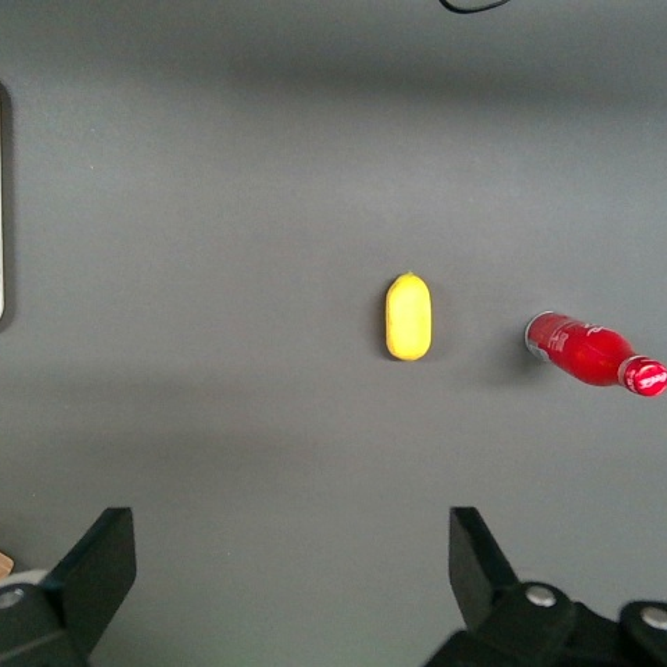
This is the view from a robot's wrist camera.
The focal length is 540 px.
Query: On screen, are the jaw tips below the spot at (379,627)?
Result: No.
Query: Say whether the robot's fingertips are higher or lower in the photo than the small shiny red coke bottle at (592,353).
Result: Lower.
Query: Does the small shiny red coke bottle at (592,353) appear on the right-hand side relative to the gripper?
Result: Yes.
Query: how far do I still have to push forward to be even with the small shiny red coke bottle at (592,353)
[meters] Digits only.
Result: 0.294
